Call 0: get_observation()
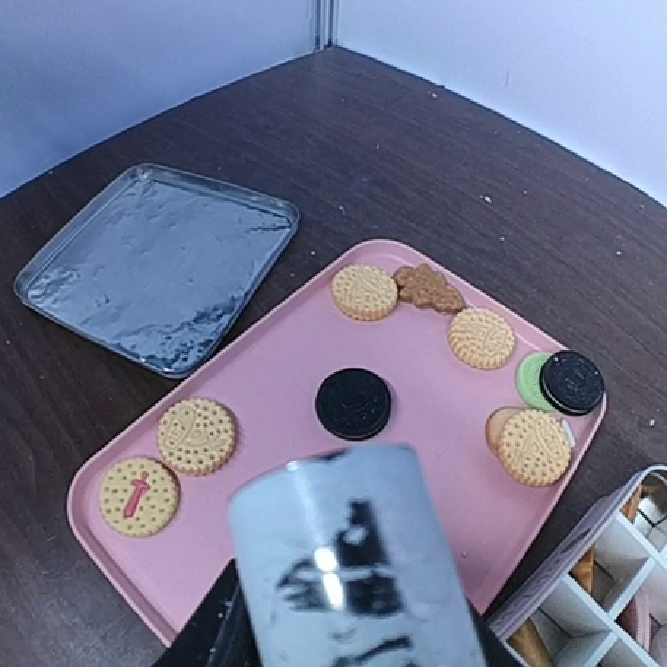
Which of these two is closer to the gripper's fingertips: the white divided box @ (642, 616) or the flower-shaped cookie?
the white divided box
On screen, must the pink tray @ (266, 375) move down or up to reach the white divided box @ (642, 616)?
down
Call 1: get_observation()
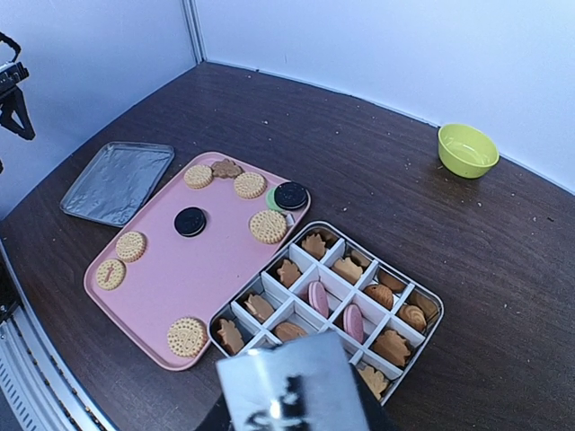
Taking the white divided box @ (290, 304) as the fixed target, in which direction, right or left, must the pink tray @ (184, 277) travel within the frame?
right
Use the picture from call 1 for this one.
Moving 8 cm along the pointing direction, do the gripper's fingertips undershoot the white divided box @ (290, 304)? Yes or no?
yes
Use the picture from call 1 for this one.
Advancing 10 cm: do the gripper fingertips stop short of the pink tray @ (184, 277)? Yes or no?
yes
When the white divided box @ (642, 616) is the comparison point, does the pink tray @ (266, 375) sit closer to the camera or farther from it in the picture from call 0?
farther
